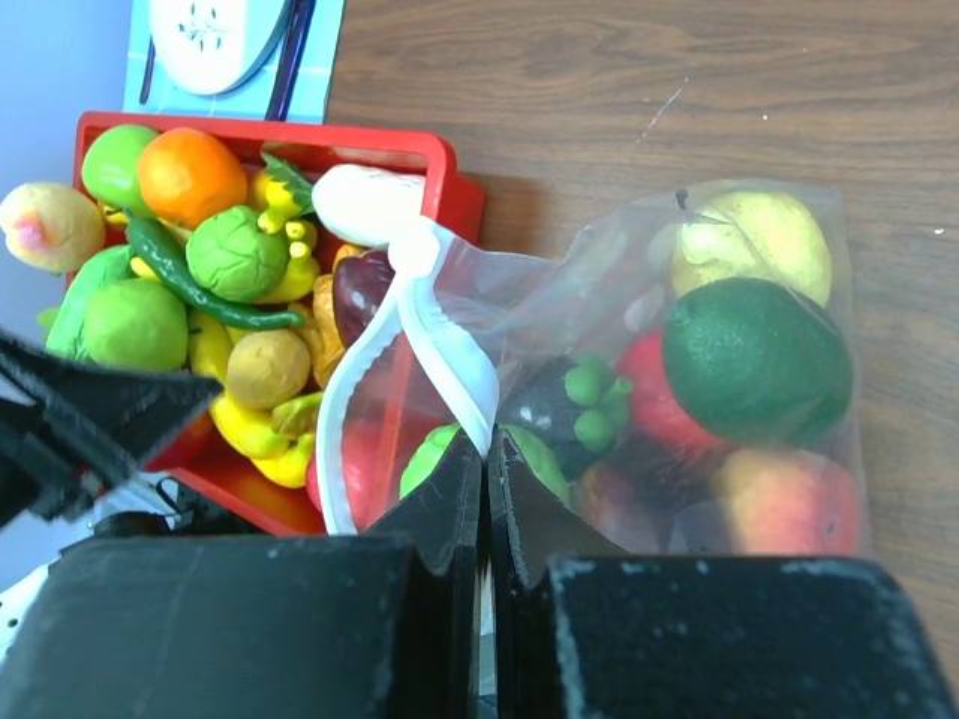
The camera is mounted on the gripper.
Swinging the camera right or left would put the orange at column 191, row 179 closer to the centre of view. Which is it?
Left.
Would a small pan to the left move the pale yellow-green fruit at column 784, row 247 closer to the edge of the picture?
Yes.
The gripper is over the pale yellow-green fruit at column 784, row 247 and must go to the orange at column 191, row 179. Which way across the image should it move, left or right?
Left.
